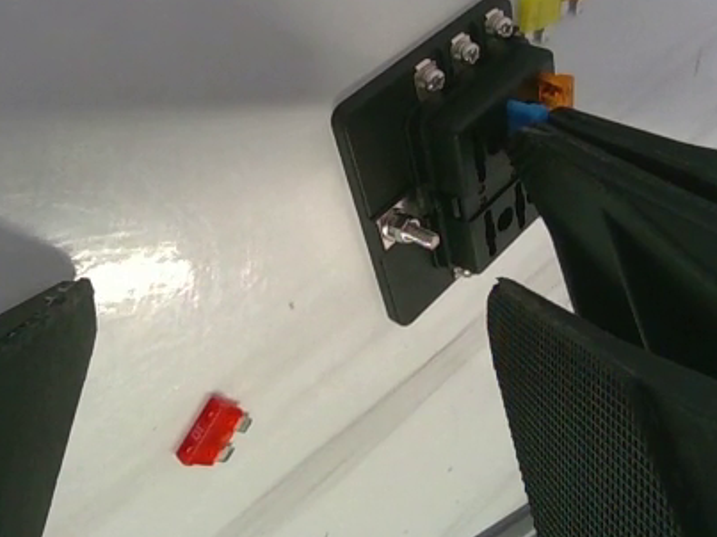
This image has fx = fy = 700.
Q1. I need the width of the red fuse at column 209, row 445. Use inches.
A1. 0.8 inches

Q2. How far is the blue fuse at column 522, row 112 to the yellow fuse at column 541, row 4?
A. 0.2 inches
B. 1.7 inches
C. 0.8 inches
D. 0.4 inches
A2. B.

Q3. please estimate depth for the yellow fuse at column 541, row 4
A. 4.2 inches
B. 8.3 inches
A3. B.

